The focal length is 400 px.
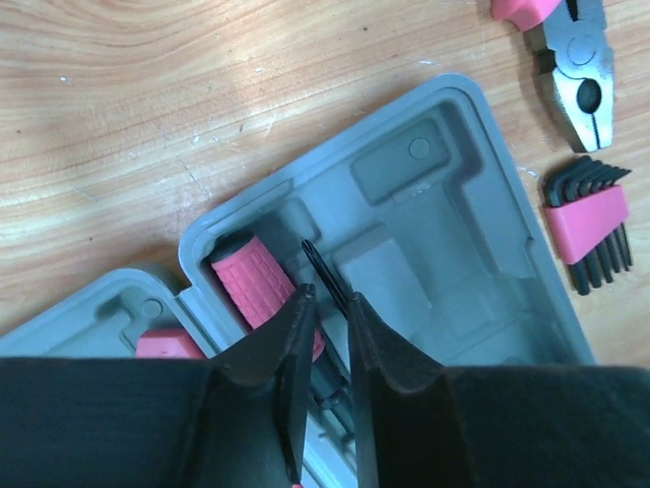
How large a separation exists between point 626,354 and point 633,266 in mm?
47

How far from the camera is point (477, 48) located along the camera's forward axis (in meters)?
0.155

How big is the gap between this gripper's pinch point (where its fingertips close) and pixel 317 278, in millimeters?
12

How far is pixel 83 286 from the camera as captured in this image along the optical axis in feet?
0.525

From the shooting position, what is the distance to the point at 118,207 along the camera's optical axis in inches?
6.07

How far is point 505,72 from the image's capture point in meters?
0.159

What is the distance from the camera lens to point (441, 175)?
0.505 ft

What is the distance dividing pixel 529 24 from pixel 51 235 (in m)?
0.199

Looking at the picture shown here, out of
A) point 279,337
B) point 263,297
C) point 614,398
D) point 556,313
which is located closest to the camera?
point 614,398

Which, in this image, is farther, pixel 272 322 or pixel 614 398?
pixel 272 322

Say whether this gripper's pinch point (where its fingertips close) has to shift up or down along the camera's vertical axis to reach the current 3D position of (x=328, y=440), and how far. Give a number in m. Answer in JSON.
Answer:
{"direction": "down", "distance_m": 0.060}

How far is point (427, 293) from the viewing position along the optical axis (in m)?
0.161

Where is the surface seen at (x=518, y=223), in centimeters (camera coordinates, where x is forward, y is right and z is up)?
(15.0, 7.1, 0.9)

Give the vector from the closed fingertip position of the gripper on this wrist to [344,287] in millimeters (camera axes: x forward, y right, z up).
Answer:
(5, 6, 3)

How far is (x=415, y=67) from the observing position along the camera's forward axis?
154mm

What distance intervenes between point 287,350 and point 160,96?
112 millimetres

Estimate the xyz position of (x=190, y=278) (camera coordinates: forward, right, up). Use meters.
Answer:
(0.139, -0.050, -0.011)

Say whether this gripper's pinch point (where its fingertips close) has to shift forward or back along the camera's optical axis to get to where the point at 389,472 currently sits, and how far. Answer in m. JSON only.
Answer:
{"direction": "back", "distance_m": 0.095}

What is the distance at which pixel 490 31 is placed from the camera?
154 mm

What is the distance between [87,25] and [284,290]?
116 millimetres

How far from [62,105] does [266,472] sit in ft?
0.484

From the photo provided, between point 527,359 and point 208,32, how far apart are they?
7.61 inches

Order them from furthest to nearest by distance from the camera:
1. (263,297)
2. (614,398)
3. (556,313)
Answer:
(556,313)
(263,297)
(614,398)

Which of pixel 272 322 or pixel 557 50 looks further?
pixel 557 50

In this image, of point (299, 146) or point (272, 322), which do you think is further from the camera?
point (299, 146)

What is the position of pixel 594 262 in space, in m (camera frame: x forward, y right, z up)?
(0.180, 0.121, -0.007)

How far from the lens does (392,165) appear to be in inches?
5.92
